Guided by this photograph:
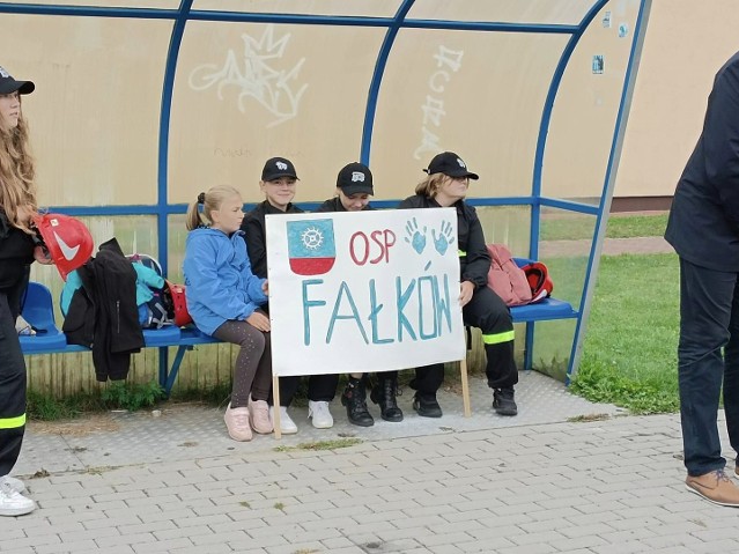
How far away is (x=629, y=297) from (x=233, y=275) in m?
5.24

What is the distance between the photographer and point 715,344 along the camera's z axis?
5.11m

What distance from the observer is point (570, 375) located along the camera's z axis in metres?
7.25

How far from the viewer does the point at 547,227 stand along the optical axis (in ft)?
25.2

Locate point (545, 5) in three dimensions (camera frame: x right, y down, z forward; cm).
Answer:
(105, -162, 717)

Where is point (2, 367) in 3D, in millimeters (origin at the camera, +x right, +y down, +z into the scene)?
(-1470, 362, 4743)

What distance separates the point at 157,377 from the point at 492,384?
1.88 meters

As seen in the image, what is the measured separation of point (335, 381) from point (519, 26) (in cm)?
250

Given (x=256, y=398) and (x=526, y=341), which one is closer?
(x=256, y=398)

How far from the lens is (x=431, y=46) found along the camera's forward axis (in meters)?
7.24

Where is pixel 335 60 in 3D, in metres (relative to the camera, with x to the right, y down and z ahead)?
(-0.20, -1.27, 7.02)

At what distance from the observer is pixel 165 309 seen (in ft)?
20.8

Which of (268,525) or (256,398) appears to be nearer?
(268,525)

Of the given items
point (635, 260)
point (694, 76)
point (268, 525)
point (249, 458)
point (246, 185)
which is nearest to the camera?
point (268, 525)

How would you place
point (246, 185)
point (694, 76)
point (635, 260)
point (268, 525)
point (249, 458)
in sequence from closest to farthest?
1. point (268, 525)
2. point (249, 458)
3. point (246, 185)
4. point (635, 260)
5. point (694, 76)

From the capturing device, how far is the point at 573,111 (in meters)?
7.46

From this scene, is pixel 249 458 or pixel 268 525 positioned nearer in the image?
pixel 268 525

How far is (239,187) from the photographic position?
692 cm

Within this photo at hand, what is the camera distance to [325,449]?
19.2ft

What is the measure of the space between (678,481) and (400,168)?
279cm

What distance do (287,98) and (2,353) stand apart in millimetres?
2780

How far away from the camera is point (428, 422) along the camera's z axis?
6.39 metres

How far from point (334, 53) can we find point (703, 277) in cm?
282
